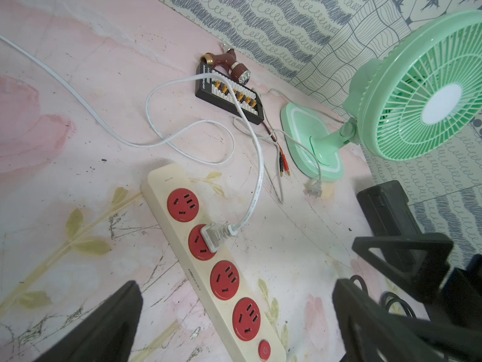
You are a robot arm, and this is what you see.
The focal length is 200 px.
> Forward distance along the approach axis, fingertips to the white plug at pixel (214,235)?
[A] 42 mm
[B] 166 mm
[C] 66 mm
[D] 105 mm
[D]
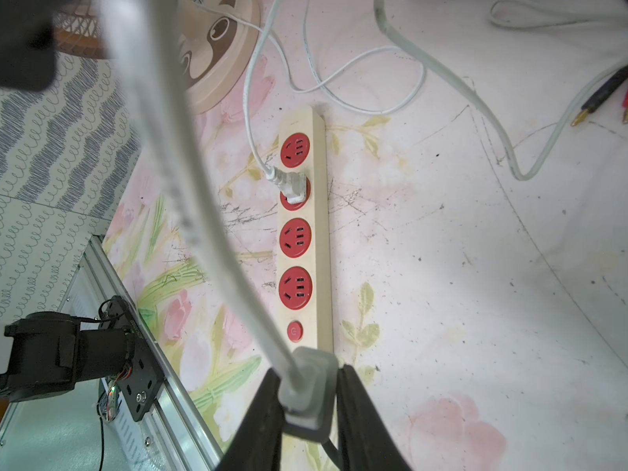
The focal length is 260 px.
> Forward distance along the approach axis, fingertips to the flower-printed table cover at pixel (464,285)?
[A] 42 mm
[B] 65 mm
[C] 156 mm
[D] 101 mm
[D]
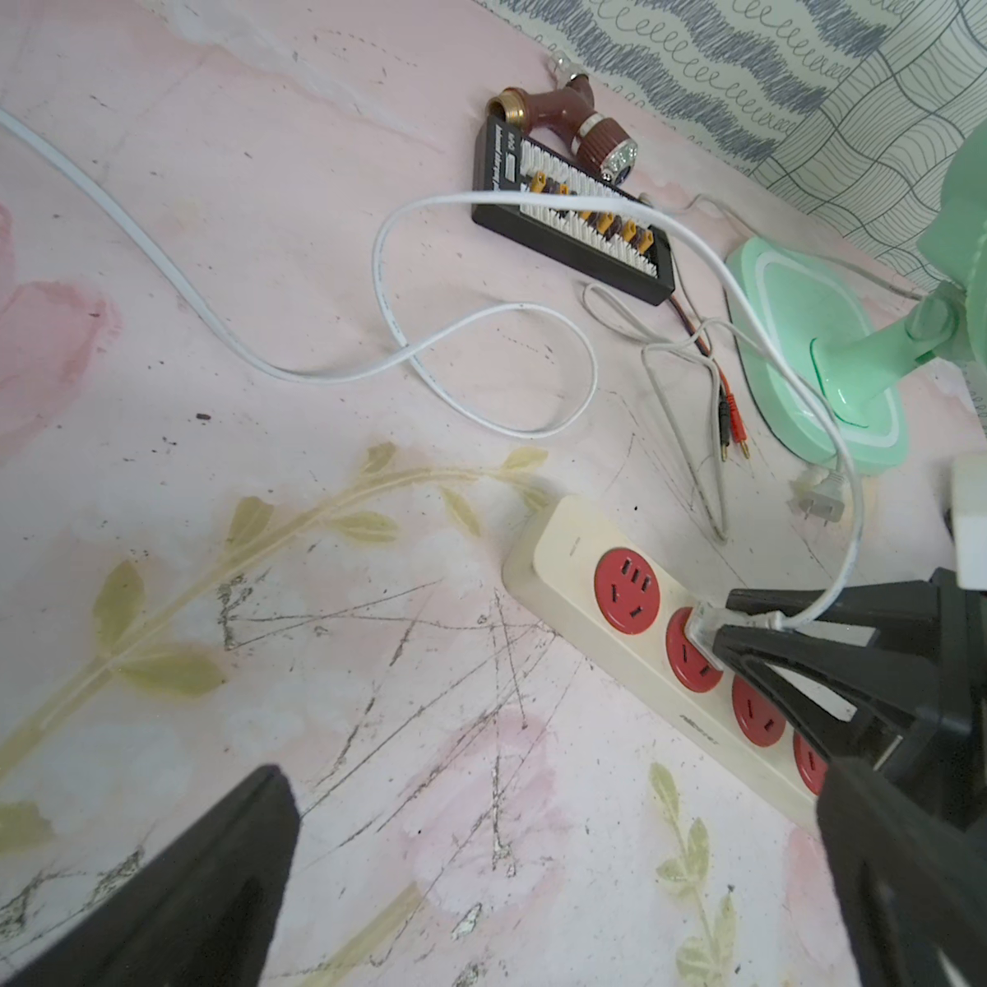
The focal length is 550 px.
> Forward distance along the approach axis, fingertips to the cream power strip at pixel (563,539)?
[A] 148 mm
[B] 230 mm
[A]
